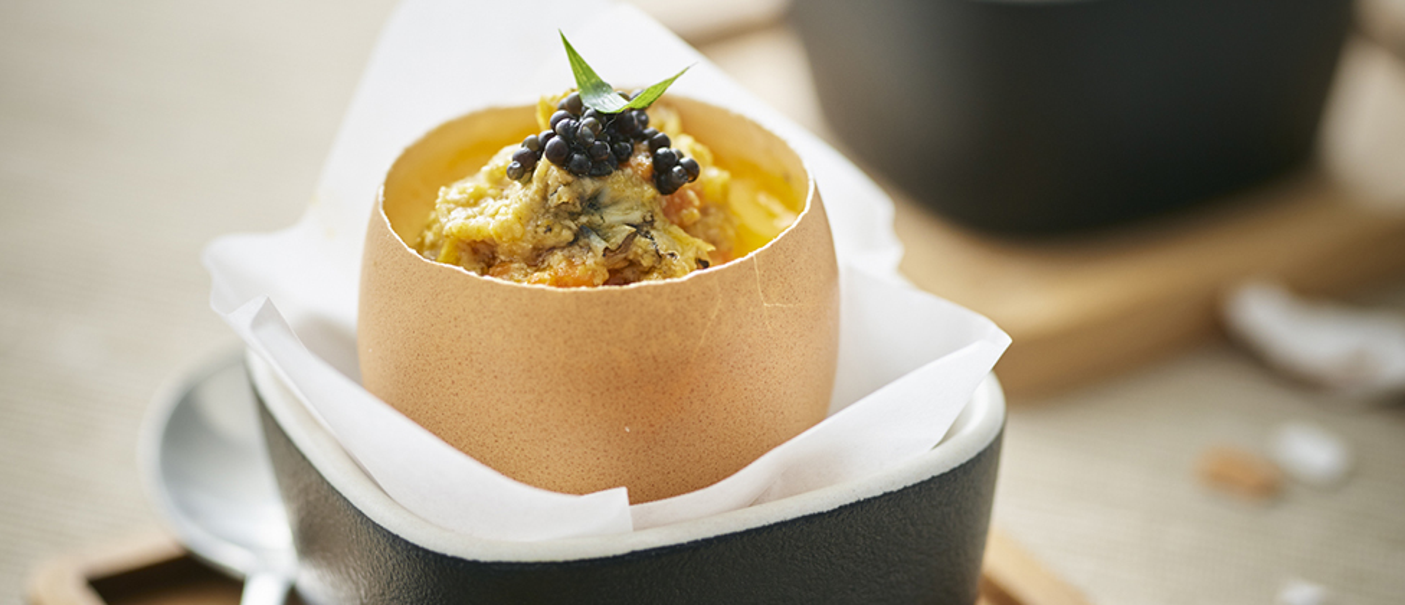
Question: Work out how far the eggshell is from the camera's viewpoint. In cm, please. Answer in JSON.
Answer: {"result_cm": 16}

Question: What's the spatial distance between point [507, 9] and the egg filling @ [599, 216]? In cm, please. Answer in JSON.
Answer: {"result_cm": 5}

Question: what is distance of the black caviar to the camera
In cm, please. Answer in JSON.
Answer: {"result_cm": 16}

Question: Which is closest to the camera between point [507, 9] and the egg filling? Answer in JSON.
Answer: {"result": "egg filling"}

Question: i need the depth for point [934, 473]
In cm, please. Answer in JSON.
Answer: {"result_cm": 17}

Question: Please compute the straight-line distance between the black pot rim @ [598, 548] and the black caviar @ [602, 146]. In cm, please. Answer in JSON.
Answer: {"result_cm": 4}

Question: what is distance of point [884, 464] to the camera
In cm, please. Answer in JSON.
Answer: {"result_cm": 17}

